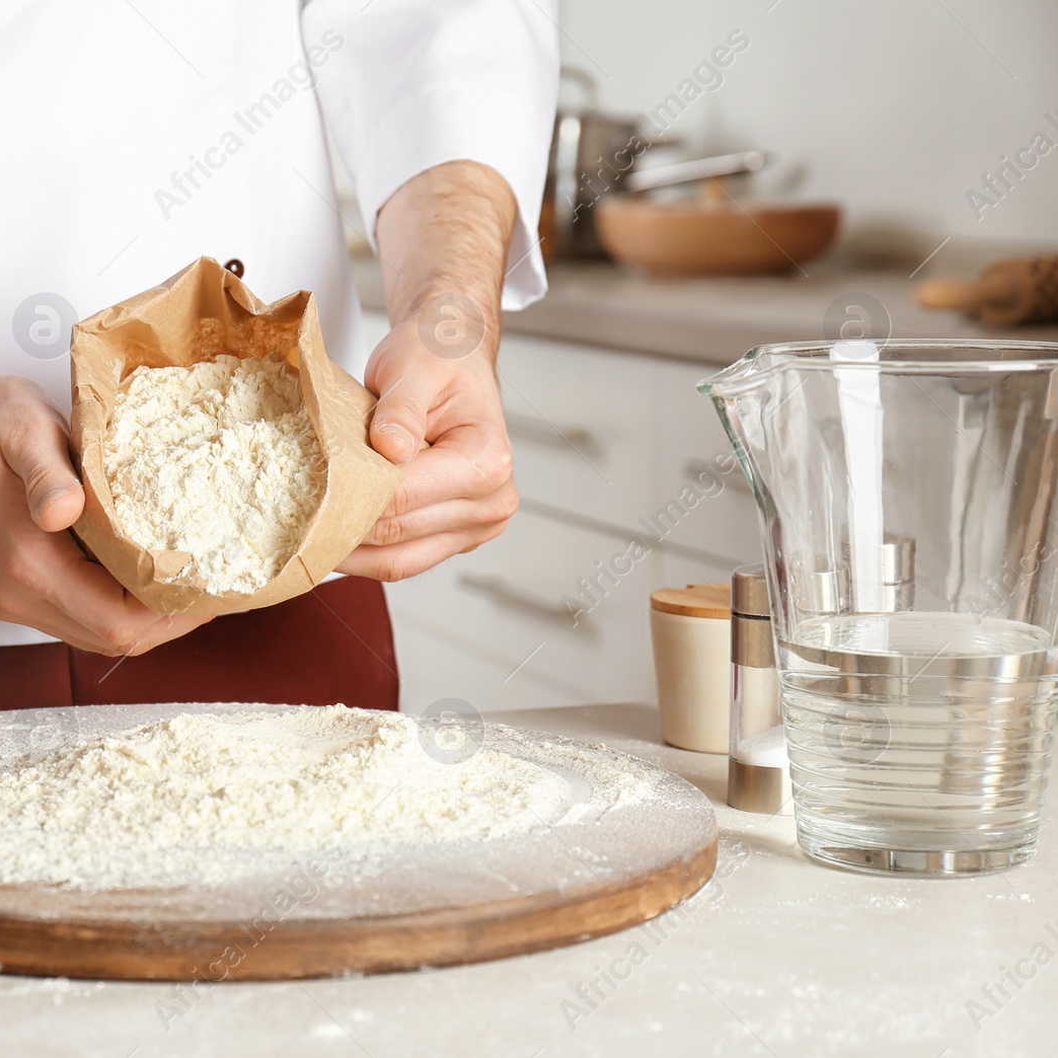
1. Tell me the width of the brown paper bag in the real world. Measure in metres. Tell me briefly.
0.120 m wide.
2. The brown paper bag is how far from the camera, in metres? Tell me briefly.
0.944 m.
3. The wooden bowl and the ceramic jar with wooden lid: which one is nearer to the camera? Answer in a sentence.
The ceramic jar with wooden lid is in front.
4. Between the brown paper bag located at 197,337 and the pepper grinder located at 754,703, what's the distance, in metres? Tell me briefly.
Around 0.276 m, point to point.
5. Roughly how far is the wooden bowl located at 713,235 from the pile of white flour located at 208,804 in the actual scene, in metres? Answer in a sentence.
It's about 1.312 m.
6. Figure out the length of the ceramic jar with wooden lid. Measure in metres. Tell me briefly.
Estimated 0.075 m.
7. Measure longest side of the wooden bowl. Measure in metres. Tell me briefly.
About 0.211 m, I think.
